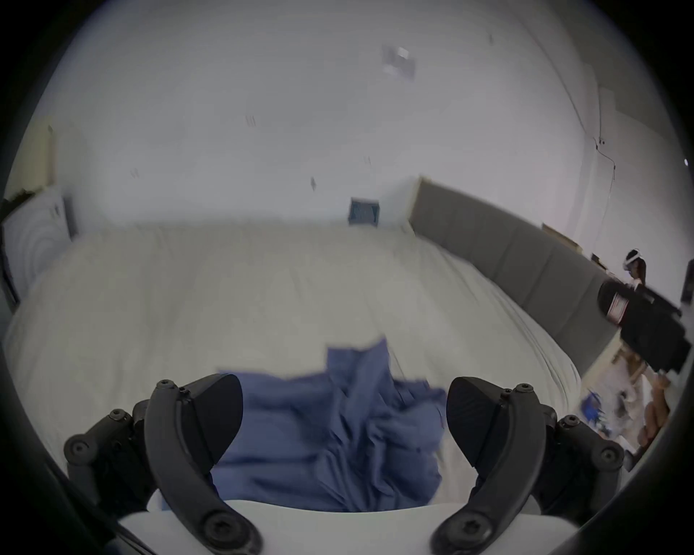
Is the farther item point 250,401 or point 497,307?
point 497,307

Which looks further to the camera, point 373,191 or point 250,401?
point 373,191

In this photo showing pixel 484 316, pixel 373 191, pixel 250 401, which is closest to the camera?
pixel 250 401

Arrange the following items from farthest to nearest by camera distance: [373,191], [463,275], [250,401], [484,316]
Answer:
1. [373,191]
2. [463,275]
3. [484,316]
4. [250,401]

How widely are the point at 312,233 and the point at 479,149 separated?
135.8 cm

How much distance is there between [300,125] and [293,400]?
1.04 metres

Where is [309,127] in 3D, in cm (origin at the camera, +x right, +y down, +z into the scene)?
(-17.7, -71.7, 79.2)

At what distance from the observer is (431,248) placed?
89.6cm

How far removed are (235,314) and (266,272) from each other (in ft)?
0.58

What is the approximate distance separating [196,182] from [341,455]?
1.12 metres

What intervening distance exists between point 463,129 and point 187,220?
1739 millimetres

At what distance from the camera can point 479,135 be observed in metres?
1.03

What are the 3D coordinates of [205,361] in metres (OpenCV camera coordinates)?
(-0.241, 0.140, 0.278)

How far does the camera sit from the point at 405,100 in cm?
81.8

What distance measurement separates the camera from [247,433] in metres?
0.21

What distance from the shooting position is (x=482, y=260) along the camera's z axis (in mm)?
694

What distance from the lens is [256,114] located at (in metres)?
0.68

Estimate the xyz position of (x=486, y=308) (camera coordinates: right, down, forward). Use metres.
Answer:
(0.433, 0.094, 0.544)

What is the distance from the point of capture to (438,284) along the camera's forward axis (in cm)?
63.0

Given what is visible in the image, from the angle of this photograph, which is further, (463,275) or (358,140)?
(358,140)

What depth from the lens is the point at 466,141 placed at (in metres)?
1.04

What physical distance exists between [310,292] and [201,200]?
31.58 inches

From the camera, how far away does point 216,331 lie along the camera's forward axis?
0.33 meters
